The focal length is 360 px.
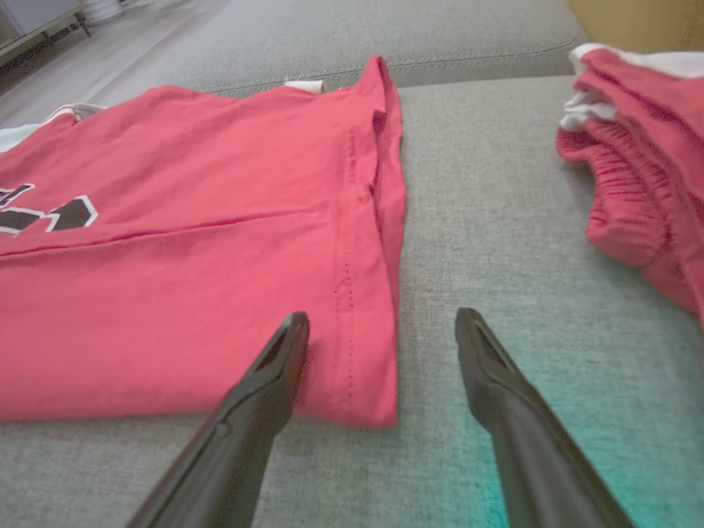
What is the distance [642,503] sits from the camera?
0.073 metres

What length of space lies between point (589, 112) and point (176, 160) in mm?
204

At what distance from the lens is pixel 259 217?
159 millimetres

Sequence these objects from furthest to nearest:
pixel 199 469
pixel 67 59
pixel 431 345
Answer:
1. pixel 67 59
2. pixel 431 345
3. pixel 199 469

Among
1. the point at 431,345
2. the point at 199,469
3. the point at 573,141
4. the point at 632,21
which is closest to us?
the point at 199,469

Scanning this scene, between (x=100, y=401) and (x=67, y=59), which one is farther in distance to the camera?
(x=67, y=59)

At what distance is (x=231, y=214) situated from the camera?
16.3 centimetres

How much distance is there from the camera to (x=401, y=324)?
0.117 metres

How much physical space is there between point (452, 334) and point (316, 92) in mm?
218

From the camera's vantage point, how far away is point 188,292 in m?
0.138

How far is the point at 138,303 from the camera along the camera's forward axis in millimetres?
138

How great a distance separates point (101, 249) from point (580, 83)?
20.6 centimetres

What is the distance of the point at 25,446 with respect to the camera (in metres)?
0.112

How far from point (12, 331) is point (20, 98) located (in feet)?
7.875

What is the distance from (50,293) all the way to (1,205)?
11.5cm

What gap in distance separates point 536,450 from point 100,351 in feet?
0.445

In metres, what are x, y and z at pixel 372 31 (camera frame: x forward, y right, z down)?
(0.417, 0.023, -0.258)

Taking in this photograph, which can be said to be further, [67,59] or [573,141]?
[67,59]

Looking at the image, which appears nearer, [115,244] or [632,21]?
[115,244]

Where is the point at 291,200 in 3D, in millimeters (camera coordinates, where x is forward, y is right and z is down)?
(166, -27, -28)

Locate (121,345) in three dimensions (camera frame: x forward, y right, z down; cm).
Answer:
(12.6, -7.9, 2.8)

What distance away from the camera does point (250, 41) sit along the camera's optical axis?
45.6cm

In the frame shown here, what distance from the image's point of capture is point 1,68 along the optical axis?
7.387 ft
